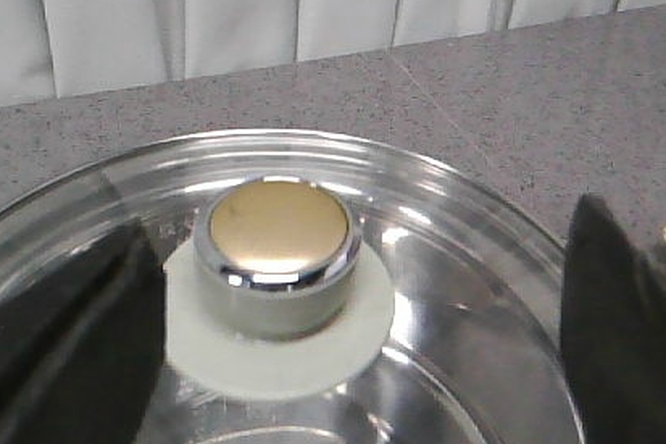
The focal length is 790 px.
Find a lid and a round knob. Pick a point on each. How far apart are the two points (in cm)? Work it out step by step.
Lid: pixel (452, 435), depth ≈ 28.8 cm
Round knob: pixel (279, 241), depth ≈ 20.8 cm
Difference across the image ≈ 9.8 cm
Depth difference = 28.8 − 20.8 = 8.0 cm
Total distance = √(difference across the image² + depth difference²) = √(9.8² + 8.0²) = 12.7 cm
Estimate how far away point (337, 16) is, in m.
0.665
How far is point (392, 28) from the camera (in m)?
0.700
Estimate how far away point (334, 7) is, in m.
0.659
